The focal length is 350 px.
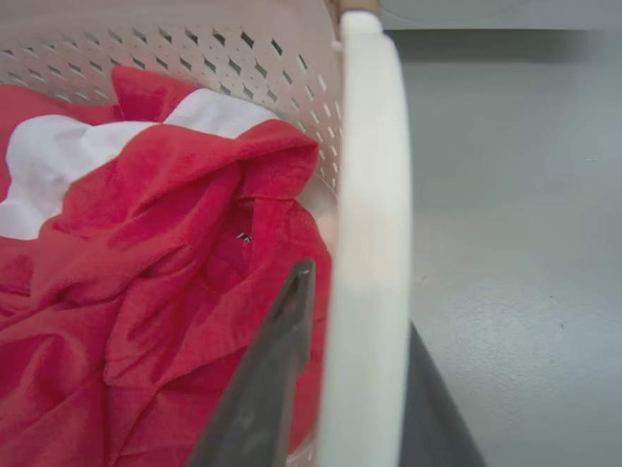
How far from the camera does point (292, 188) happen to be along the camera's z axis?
0.155 metres

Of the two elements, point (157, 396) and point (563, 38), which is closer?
point (157, 396)

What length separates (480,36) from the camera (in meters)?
0.199

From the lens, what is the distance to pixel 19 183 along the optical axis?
6.72 inches

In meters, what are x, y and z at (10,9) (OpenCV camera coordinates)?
(-0.125, -0.093, 0.157)

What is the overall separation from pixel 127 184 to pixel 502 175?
17.5 centimetres

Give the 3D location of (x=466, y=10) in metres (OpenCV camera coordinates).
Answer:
(0.088, -0.126, 0.193)

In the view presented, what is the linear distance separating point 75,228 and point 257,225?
0.072 m

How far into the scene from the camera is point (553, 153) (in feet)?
0.558

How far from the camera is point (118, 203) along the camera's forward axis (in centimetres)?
14.2

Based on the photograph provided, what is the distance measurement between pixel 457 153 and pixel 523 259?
0.067 metres

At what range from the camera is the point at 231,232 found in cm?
15.4

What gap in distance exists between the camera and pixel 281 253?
0.145 meters

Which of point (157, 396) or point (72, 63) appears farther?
point (72, 63)

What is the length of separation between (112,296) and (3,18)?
0.432 ft

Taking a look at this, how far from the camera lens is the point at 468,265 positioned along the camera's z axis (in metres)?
0.170

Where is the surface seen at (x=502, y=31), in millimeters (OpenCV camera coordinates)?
(113, -120, 198)

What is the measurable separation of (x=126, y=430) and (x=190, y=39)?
0.504ft

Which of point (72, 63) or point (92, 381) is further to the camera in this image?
point (72, 63)

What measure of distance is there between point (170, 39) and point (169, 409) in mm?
148

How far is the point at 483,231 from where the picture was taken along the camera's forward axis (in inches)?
6.77
